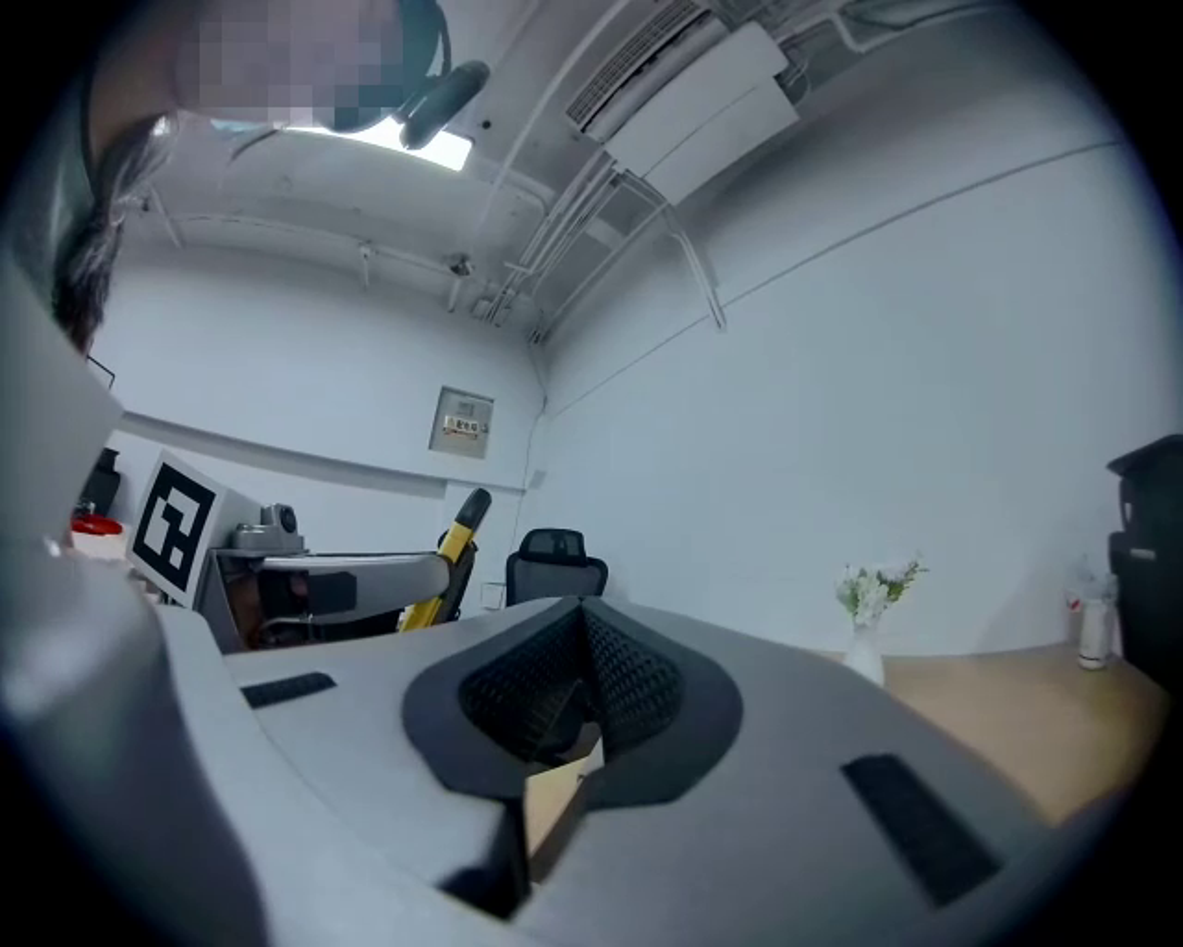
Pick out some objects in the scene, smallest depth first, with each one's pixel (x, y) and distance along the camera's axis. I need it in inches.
1. black office chair: [548, 563]; 53.6 in
2. metal electrical box: [463, 420]; 87.1 in

